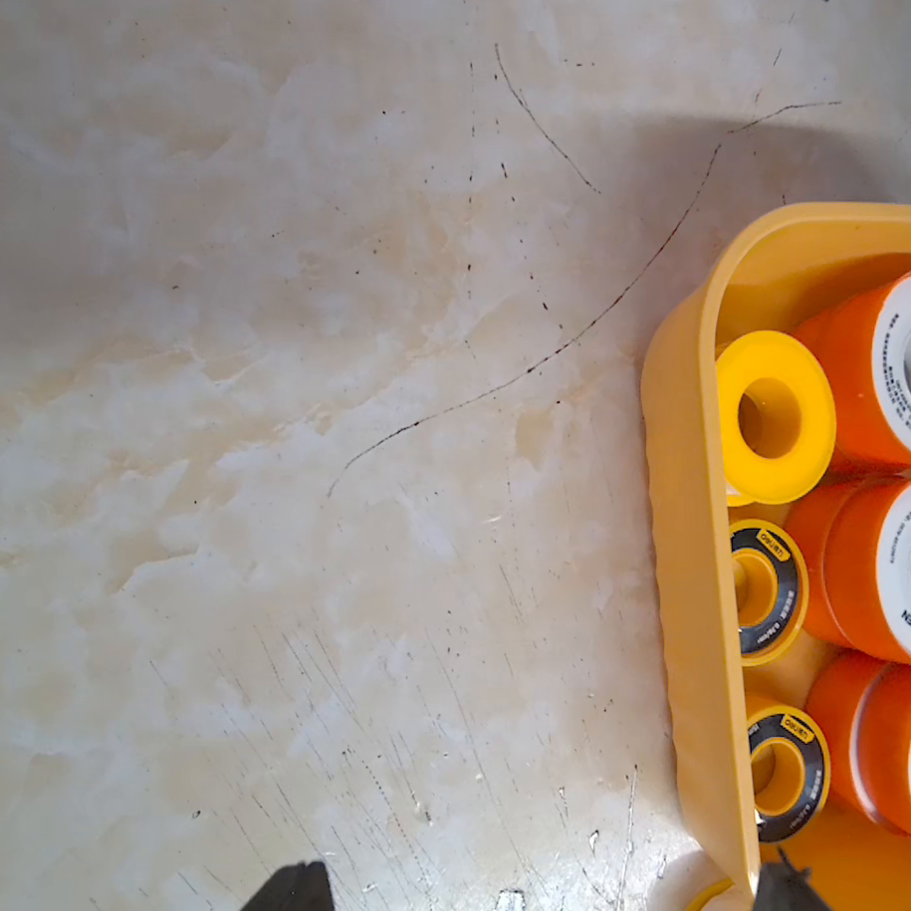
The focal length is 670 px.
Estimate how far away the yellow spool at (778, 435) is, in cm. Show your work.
Real size ≈ 5.6 cm
Opposite edges: (770, 331), (784, 502)
Size in the image = √((784 - 770)² + (502 - 331)²) = 172 px
Depth = focal length × real size / size in the image = 670 × 5.6 / 172 = 21.8 cm
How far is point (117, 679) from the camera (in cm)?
20.9
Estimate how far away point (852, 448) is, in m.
0.260
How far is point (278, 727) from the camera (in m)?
0.224
